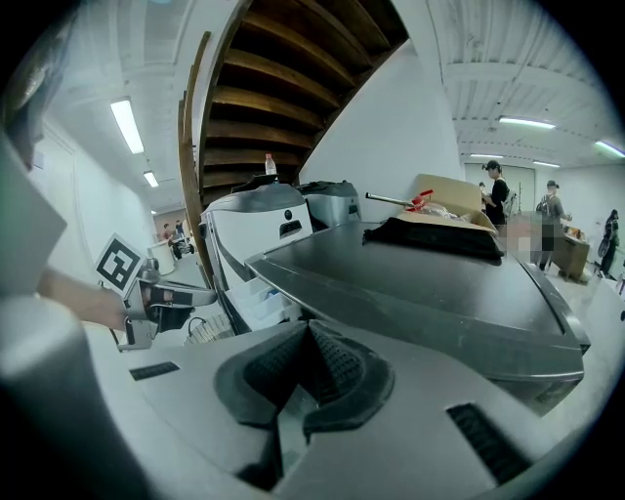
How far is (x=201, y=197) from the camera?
1.292m

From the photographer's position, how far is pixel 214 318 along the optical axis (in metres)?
0.766

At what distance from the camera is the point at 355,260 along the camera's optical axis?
11.08 inches

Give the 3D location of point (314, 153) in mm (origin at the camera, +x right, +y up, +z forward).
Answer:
(32, 1135, 1603)

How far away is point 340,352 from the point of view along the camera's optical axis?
7.3 cm

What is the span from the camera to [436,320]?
0.374 feet

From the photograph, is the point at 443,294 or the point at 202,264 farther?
the point at 202,264

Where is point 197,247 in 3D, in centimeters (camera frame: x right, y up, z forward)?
(-117.0, 0.5, 129.0)

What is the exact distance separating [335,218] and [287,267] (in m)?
0.942

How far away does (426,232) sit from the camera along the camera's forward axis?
1.180 feet

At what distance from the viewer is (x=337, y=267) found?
266 millimetres

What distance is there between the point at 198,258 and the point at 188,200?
0.636 metres

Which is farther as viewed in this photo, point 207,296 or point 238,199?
point 238,199

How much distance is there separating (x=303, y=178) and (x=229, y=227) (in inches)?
59.56

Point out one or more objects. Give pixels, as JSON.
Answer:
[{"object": "drawer", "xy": [248, 298]}]

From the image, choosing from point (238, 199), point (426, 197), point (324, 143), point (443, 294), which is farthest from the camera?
point (324, 143)

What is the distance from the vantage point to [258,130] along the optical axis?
1.076 meters

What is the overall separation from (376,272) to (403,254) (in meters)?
0.099
